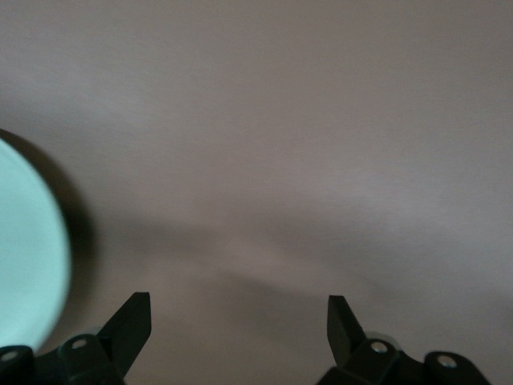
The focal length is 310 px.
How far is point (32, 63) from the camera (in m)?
0.222
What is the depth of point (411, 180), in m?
0.258
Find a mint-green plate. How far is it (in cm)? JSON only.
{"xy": [34, 245], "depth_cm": 22.7}
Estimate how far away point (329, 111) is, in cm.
24.6
